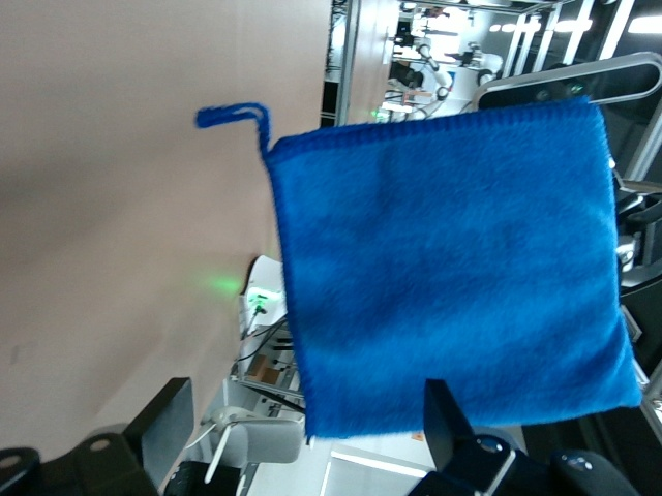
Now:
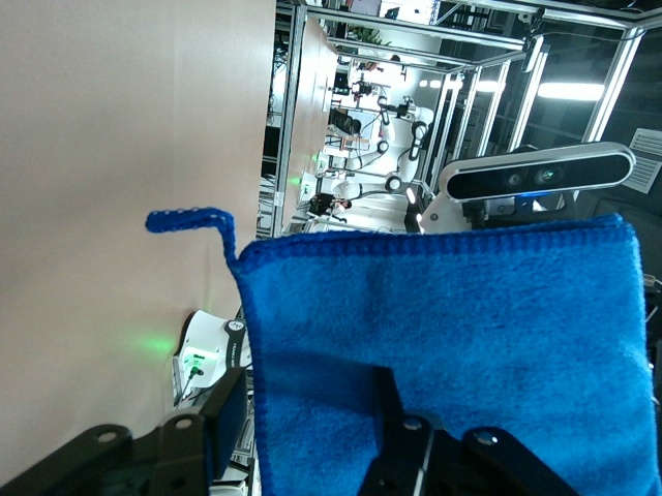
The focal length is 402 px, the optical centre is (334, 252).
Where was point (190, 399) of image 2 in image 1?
[255, 336]
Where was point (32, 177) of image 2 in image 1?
[123, 124]
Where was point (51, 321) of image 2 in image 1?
[141, 251]
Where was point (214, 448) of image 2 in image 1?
on the gripper
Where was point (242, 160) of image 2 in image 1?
[301, 114]
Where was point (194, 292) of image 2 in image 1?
[258, 239]
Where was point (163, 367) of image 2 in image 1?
[231, 304]
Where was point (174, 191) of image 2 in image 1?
[238, 142]
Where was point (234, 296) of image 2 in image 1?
hidden
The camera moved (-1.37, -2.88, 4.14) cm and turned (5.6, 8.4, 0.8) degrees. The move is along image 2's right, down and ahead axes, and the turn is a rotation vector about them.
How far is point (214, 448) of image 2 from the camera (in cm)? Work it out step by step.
Match in image 1: it moves with the camera, so can't triangulate
Depth by eye ≈ 12.0 cm
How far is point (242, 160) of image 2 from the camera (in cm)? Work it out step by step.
Match in image 1: (301, 114)
Lens distortion: small
Corrected for the turn = (301, 114) rotated by (-5.6, -8.4, -0.8) degrees = (241, 155)
Parallax in y = 155 - 160 = -5 px, too small to triangulate
Depth by eye ≈ 123.3 cm
